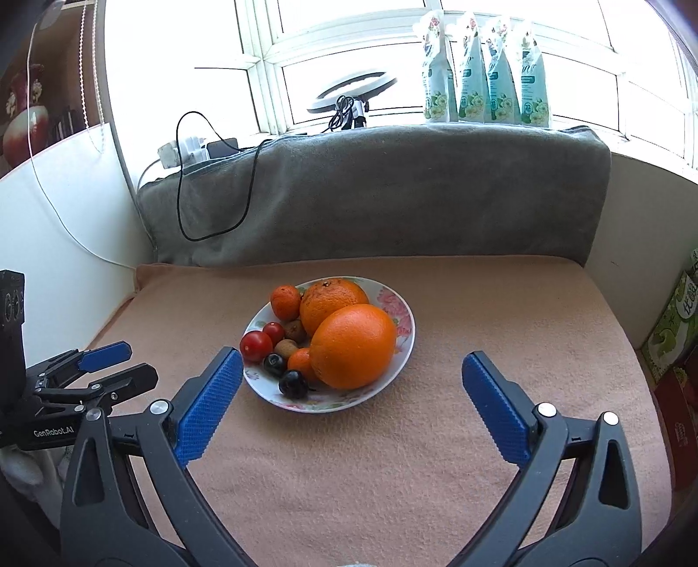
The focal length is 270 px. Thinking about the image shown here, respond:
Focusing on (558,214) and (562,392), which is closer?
(562,392)

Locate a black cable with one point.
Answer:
[179,187]

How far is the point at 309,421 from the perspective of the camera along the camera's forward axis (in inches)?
8.19

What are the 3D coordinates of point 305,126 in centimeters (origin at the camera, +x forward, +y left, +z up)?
(100.5, 19.0, 63.1)

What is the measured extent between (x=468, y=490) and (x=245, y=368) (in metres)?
0.22

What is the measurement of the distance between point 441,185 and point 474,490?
31.0 centimetres

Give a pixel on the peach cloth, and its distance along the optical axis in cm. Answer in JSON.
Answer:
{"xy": [393, 458], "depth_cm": 16.8}

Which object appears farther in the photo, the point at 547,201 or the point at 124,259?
the point at 124,259

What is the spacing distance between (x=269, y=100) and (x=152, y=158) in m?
0.66

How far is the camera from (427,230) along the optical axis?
1.112 feet

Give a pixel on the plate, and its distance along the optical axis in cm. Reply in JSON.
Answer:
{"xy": [404, 325], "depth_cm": 25.4}

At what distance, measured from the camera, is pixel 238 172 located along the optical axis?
344 mm

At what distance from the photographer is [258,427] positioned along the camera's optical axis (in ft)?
0.68

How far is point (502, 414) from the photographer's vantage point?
0.07 meters

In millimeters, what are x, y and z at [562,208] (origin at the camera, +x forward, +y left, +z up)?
(263, -278, 87)

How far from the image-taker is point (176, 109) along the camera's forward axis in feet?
1.61

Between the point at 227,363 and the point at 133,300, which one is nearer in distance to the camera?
the point at 227,363

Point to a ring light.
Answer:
[354, 90]

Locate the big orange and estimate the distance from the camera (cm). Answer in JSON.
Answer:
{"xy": [354, 347], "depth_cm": 18.7}

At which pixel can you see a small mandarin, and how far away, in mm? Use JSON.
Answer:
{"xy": [286, 302], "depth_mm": 280}

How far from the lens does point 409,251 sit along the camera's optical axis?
0.37m

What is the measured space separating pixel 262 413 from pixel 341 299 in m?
0.14

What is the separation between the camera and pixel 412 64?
0.78 metres
